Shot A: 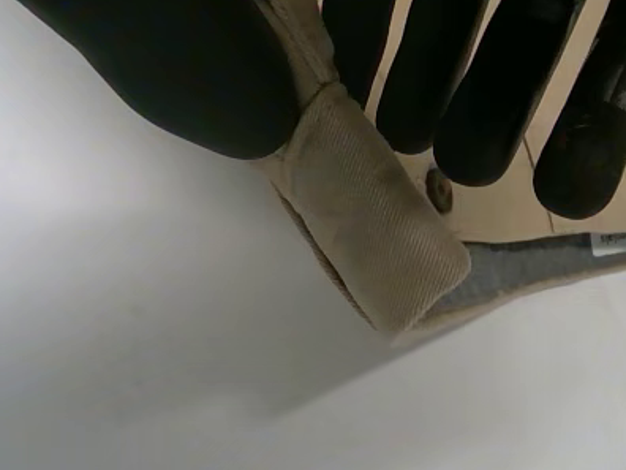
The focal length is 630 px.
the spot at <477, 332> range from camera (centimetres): 27.6
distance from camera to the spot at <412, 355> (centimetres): 26.1
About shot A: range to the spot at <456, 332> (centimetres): 27.2
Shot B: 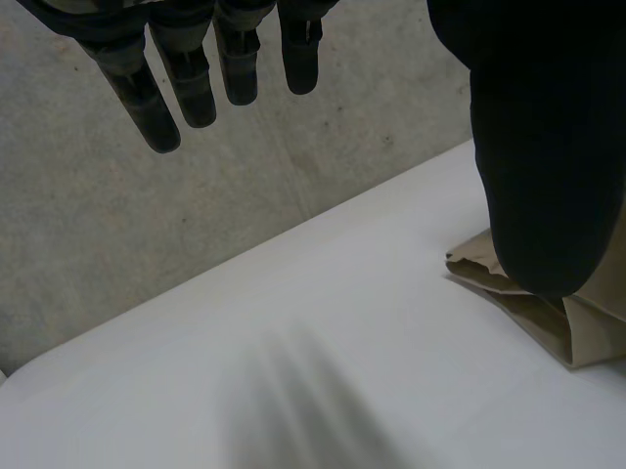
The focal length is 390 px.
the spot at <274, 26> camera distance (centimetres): 65.7
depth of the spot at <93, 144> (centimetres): 60.2
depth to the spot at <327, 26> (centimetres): 68.6
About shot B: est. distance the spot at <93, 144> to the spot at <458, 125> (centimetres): 70.3
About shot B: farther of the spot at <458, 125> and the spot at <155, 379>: spot at <458, 125>
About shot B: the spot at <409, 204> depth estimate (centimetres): 63.0
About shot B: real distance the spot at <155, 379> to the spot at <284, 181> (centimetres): 41.1
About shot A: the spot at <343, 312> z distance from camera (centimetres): 25.3
